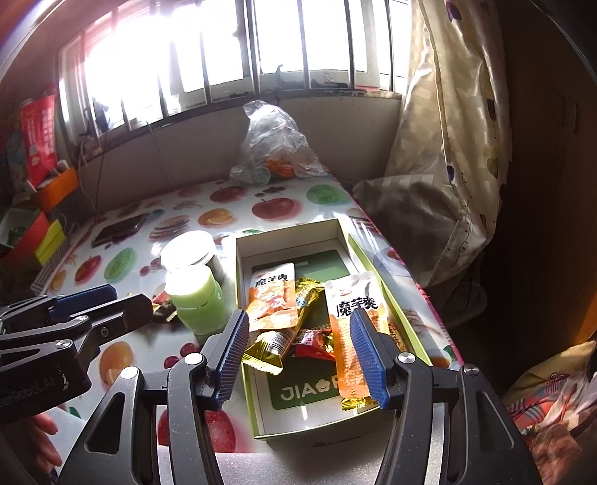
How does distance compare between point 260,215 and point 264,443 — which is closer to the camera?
point 264,443

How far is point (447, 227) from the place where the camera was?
0.498 metres

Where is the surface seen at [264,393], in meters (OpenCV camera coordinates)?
(-0.029, 0.125, 0.178)

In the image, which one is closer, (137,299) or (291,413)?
(137,299)

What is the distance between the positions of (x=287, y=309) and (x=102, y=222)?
67.9 cm

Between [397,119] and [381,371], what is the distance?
764mm

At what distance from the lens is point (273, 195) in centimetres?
48.3

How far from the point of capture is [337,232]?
13.03 inches

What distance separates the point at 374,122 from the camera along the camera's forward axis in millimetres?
598

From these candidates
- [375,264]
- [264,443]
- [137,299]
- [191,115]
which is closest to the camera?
[137,299]

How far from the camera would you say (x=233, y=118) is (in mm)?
543

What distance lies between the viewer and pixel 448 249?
1.589 ft

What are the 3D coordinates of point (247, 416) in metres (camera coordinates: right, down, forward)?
(-0.044, 0.142, 0.162)

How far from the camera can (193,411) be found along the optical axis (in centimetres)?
5.1

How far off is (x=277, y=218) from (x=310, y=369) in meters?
0.277

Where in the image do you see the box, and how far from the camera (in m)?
(299, 238), 0.323 m

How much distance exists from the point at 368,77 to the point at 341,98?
17.5 cm

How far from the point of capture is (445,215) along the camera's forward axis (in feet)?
1.660
